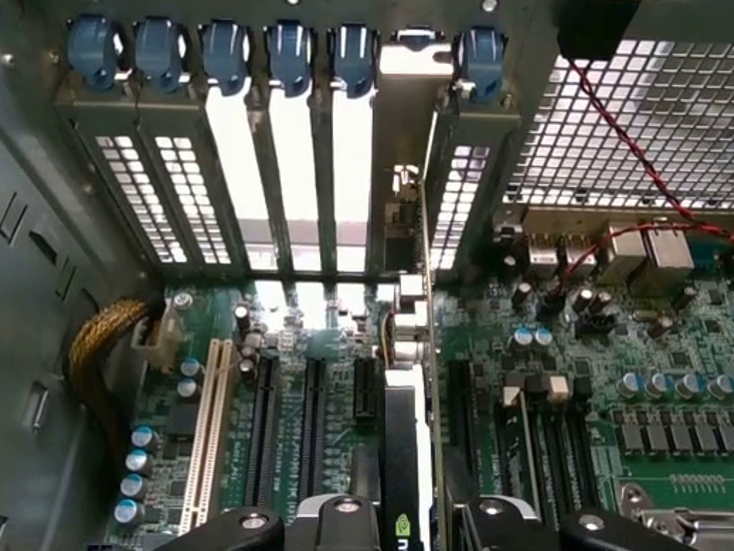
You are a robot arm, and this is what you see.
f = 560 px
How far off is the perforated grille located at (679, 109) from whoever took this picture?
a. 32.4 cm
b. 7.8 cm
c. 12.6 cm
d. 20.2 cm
d. 20.2 cm
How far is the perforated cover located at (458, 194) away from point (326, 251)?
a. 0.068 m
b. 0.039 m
a. 0.068 m
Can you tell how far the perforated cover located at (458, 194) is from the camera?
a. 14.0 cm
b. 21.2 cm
b. 21.2 cm
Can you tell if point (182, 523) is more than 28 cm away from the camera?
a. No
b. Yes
a. No
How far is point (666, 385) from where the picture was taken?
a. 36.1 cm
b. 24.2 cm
b. 24.2 cm
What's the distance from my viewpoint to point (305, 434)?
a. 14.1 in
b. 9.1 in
b. 9.1 in
